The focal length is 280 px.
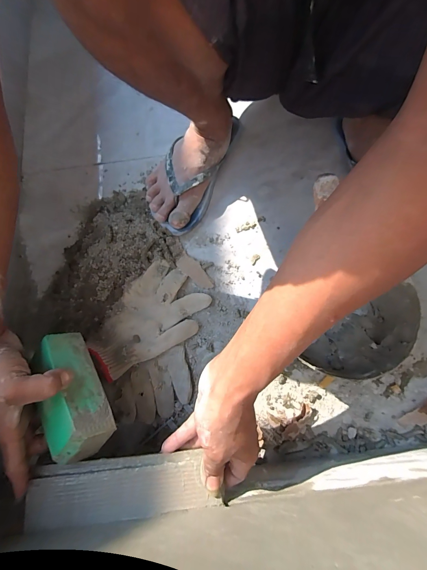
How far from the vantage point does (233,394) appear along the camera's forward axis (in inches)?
9.62

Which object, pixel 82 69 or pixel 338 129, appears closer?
pixel 338 129

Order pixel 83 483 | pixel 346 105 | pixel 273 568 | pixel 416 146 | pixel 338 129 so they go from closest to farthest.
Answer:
pixel 416 146 < pixel 273 568 < pixel 83 483 < pixel 346 105 < pixel 338 129

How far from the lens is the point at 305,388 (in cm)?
40.4

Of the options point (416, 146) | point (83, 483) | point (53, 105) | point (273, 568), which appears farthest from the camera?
point (53, 105)

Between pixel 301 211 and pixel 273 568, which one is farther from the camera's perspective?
pixel 301 211

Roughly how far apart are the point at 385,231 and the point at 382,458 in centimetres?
31.0

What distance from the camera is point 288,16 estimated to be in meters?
0.25

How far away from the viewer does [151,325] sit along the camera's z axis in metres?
0.41

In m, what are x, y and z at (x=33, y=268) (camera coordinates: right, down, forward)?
(-0.301, -0.027, 0.467)

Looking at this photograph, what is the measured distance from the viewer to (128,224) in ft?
1.47

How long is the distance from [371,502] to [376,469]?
0.07 meters

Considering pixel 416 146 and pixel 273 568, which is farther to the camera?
pixel 273 568

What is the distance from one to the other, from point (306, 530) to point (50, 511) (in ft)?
0.81

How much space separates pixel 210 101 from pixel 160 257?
0.739ft

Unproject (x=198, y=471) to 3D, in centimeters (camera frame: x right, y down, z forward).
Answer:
(-1.5, 19.1, 28.8)

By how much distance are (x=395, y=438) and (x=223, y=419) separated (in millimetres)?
291

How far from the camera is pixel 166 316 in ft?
1.38

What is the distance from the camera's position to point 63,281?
0.42 metres

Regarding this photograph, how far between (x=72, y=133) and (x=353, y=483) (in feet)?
2.29

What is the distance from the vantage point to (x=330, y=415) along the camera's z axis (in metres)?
0.39

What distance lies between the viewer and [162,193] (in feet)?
1.53

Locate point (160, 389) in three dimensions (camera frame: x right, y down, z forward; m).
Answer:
(-0.076, 0.148, 0.400)
